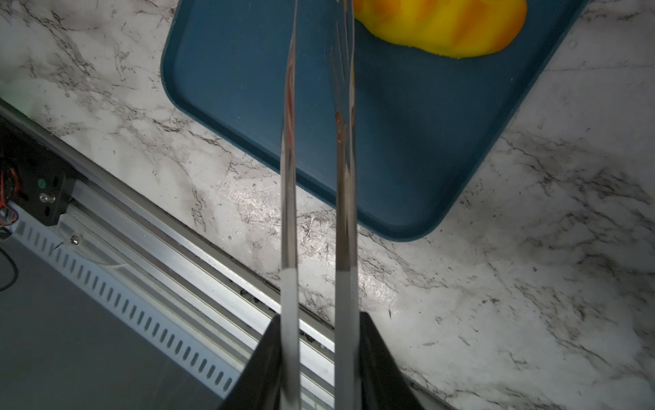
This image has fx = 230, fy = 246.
The forward offset of the blue tray at pixel (437, 106) from the gripper's fingertips along the gripper's axis is 12.6cm.
For alignment with the blue tray at pixel (437, 106), the direction of travel is right.
